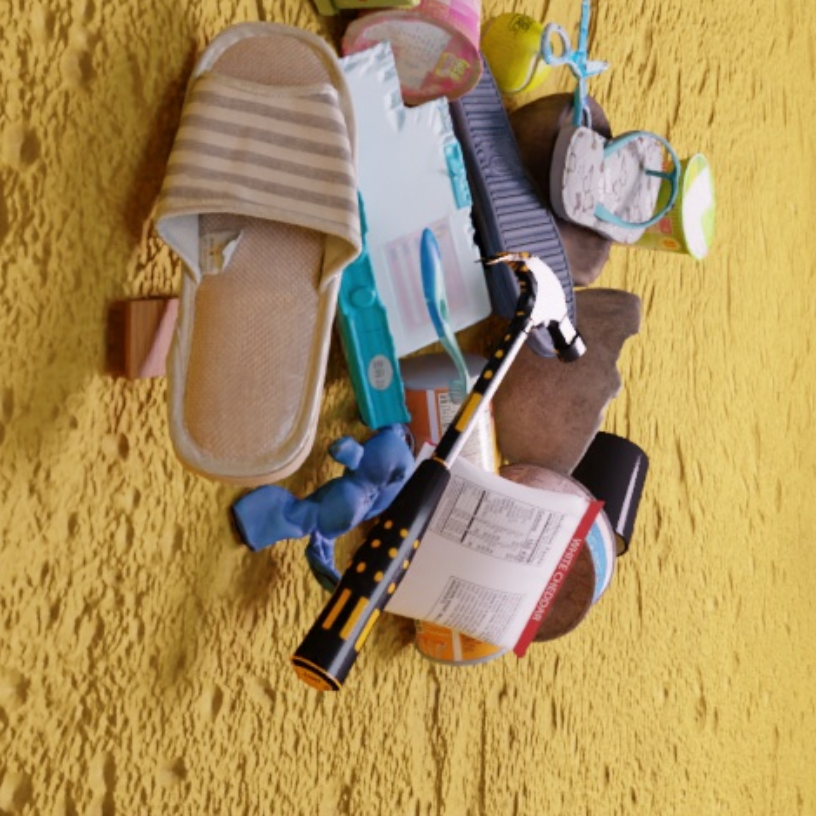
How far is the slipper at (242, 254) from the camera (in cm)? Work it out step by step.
Opposite edges: (254, 23), (254, 486)
Actual size across the line of sight ≈ 25.9 cm
Size in the image = 486 - 23 = 463 px
Focal length ≈ 1600 px
Depth = focal length × actual size / size in the image = 1600 × 25.9 / 463 = 89.5 cm
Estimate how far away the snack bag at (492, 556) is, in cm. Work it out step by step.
Opposite edges: (533, 467), (446, 661)
Actual size across the line of sight ≈ 14.9 cm
Size in the image = √((533 - 446)² + (661 - 467)²) = 213 px
Depth = focal length × actual size / size in the image = 1600 × 14.9 / 213 = 111.9 cm
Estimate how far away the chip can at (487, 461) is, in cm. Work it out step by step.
Opposite edges: (448, 388), (457, 666)
Actual size across the line of sight ≈ 20.3 cm
Size in the image = √((457 - 448)² + (666 - 388)²) = 278 px
Depth = focal length × actual size / size in the image = 1600 × 20.3 / 278 = 116.8 cm
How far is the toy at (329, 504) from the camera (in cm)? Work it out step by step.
Opposite edges: (407, 428), (311, 571)
Actual size across the line of sight ≈ 11.3 cm
Size in the image = √((407 - 311)² + (571 - 428)²) = 172 px
Depth = focal length × actual size / size in the image = 1600 × 11.3 / 172 = 105.1 cm
